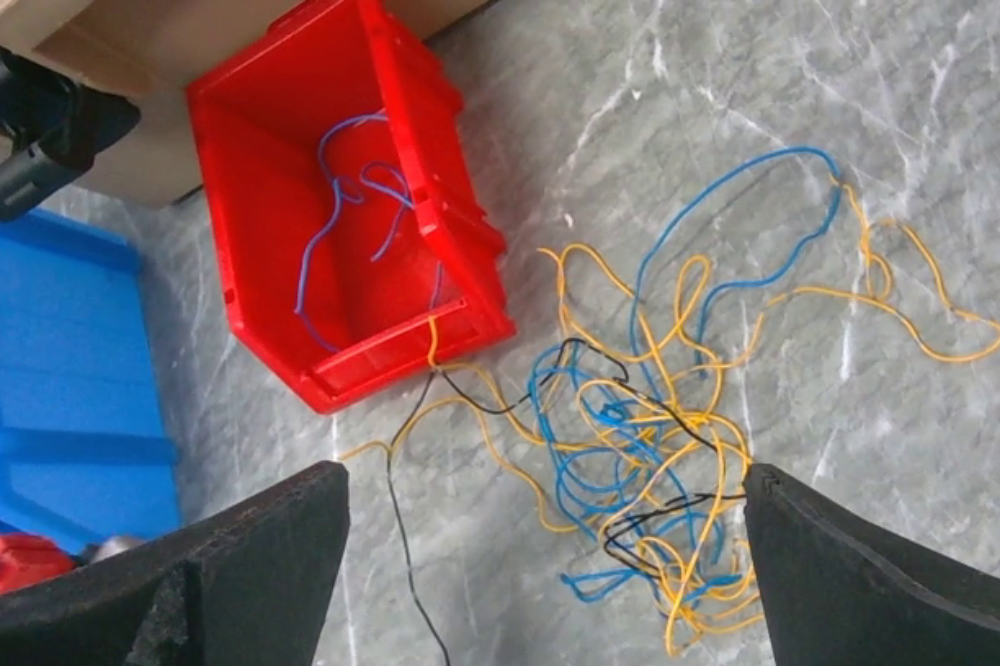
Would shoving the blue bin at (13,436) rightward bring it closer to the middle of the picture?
Yes

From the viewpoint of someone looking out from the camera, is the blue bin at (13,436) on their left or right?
Left

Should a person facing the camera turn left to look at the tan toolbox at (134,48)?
No

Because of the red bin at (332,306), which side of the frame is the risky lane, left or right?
Left

